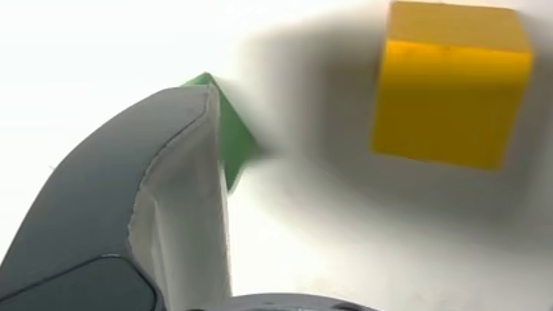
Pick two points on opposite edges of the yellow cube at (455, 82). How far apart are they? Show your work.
Real size ≈ 3.8 cm
Opposite edges: (381, 72), (522, 92)
Apparent size = √((522 - 381)² + (92 - 72)²) = 142 px
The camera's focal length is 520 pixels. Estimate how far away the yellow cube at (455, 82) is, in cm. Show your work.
Depth = focal length × real size / apparent size = 520 × 3.8 / 142 = 13.9 cm
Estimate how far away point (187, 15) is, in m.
0.21
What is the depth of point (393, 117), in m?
0.16
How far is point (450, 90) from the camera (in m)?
0.15
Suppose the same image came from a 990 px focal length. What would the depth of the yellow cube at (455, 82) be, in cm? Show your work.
Depth = focal length × real size / apparent size = 990 × 3.8 / 142 = 26.5 cm
